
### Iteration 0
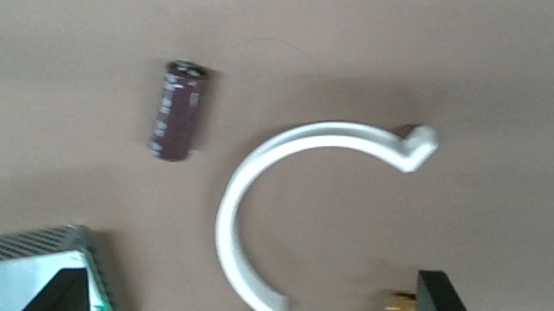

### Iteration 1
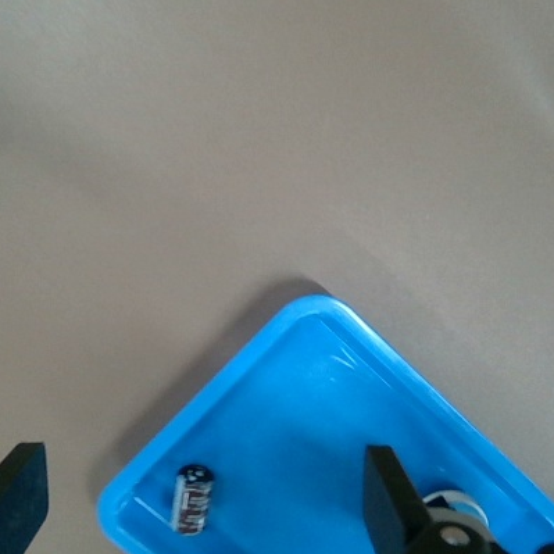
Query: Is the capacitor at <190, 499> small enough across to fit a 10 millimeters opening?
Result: no
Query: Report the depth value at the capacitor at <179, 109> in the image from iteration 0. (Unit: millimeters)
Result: 363 millimeters
